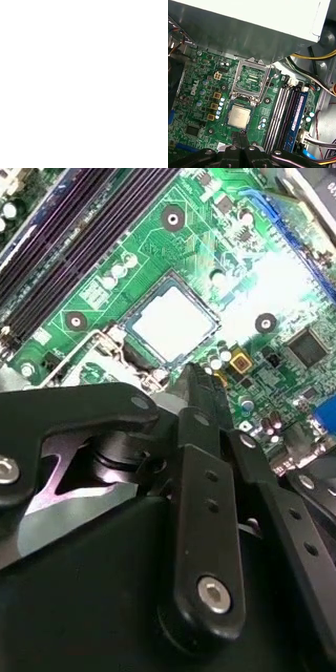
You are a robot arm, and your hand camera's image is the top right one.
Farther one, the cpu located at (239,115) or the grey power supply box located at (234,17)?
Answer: cpu
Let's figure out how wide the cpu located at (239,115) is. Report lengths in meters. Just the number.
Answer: 0.034
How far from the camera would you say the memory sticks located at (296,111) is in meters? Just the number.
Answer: 0.227
